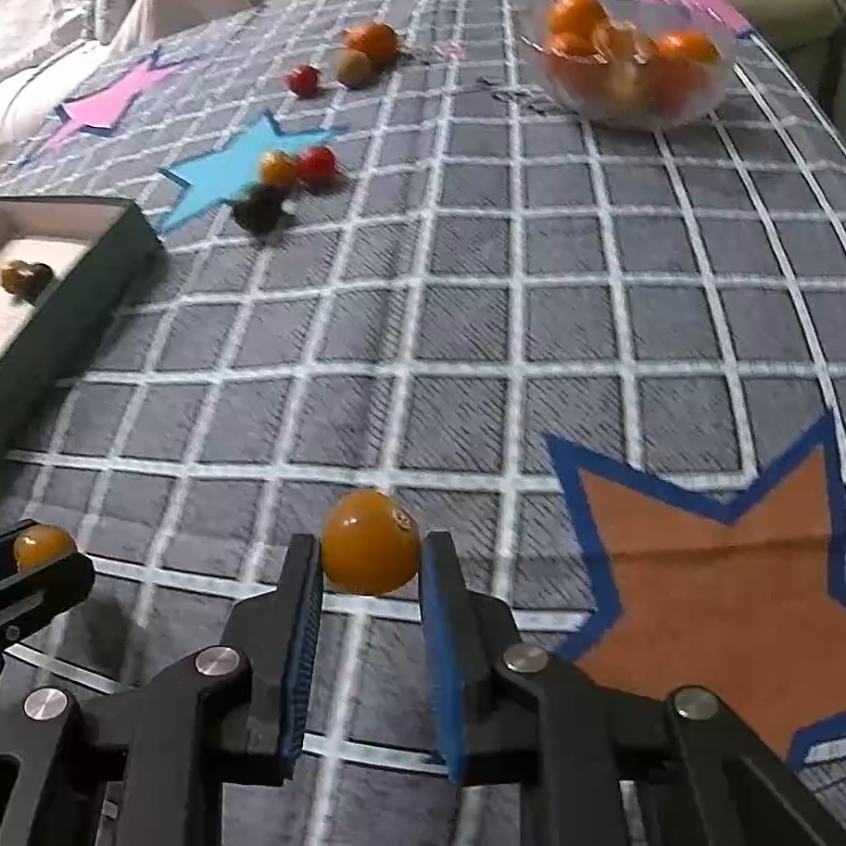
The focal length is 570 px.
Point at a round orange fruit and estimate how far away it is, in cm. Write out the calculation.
Pixel: (371, 540)
Edges: (371, 489), (371, 596)
Span in pixels = 596 - 489 = 107 px
Real span ≈ 2.3 cm
Distance from the camera = focal length * real span / span in pixels = 570 * 2.3 / 107 = 12.3 cm
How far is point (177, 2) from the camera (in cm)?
80.0
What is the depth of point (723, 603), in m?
0.132
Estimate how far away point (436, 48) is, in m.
0.357
